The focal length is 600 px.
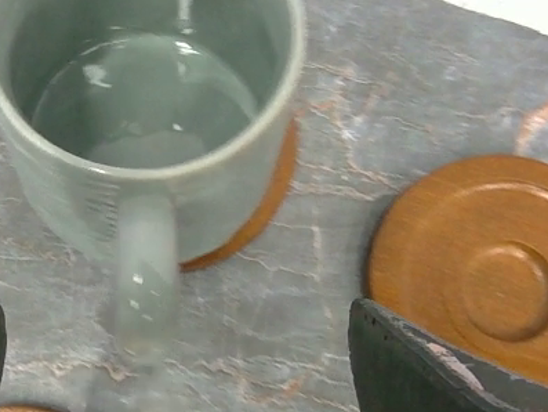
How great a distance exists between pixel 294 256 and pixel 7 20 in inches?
5.57

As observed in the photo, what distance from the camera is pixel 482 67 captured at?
0.937 feet

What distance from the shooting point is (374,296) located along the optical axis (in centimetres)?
24.1

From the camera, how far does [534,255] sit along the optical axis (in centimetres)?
25.6

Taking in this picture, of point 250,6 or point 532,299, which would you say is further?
point 532,299

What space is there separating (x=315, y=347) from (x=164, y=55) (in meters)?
0.134

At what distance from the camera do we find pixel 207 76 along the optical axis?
25.0cm

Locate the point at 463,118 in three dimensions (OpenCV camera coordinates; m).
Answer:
(0.081, -0.038, 0.277)

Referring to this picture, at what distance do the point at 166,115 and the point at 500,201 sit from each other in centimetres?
14.1

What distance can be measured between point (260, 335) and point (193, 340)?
27mm

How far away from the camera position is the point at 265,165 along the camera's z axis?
186 millimetres

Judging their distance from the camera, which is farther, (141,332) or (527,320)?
(527,320)

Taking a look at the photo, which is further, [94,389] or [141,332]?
[94,389]

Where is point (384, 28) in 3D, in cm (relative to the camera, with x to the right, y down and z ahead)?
(4.8, -8.0, 28.5)

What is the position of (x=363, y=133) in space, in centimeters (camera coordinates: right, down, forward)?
(3.7, -3.1, 27.0)

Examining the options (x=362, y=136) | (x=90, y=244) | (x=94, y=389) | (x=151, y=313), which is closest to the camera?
(x=151, y=313)

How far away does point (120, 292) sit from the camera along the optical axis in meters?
0.153

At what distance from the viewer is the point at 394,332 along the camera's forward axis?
0.122 meters

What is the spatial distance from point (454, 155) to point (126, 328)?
172 millimetres

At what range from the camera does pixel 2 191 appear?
0.242m

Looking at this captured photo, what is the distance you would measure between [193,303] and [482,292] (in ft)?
0.376

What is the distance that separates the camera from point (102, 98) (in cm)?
24.6

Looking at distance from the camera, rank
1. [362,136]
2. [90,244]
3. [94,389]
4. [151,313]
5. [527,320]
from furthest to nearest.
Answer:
[362,136] > [527,320] > [94,389] > [90,244] > [151,313]
